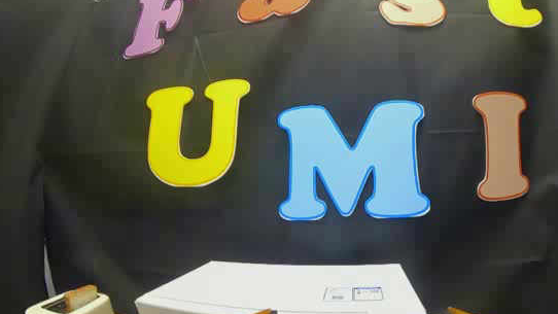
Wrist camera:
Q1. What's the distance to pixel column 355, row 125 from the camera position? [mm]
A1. 758 millimetres

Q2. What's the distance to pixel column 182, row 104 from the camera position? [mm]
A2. 906 millimetres

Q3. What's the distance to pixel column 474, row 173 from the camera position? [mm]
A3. 659 millimetres

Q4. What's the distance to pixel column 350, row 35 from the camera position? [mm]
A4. 808 millimetres

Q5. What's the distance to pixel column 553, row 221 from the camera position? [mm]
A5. 561 millimetres

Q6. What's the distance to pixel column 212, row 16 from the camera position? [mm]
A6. 965 millimetres

